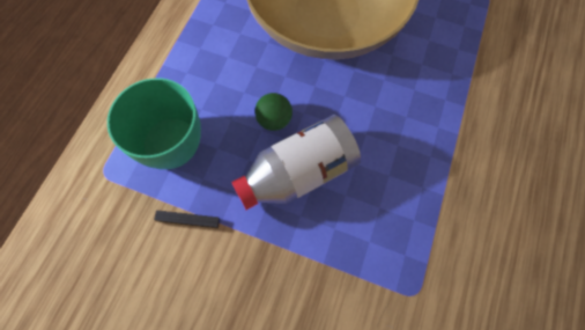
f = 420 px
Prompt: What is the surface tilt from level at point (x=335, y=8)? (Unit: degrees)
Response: 0 deg.

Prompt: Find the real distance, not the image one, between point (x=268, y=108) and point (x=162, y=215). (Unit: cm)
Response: 14.6 cm.

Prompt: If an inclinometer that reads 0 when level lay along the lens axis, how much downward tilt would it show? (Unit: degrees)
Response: 72 deg.

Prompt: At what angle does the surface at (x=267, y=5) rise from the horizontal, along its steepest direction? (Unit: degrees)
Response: 42 deg.

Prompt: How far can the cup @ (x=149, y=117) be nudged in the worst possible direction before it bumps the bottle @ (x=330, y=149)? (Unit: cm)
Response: 4.8 cm.

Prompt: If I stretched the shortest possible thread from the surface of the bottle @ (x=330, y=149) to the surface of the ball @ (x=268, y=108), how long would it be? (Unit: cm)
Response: 1.8 cm.

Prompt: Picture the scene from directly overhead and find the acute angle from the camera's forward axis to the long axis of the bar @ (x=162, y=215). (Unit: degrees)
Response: 84 deg.

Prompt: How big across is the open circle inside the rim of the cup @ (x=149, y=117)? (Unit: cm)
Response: 7.5 cm.

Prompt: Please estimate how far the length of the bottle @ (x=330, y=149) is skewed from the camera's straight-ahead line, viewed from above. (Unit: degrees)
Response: 61 deg.

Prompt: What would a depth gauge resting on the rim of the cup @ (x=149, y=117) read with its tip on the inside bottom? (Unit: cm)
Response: 6.6 cm.

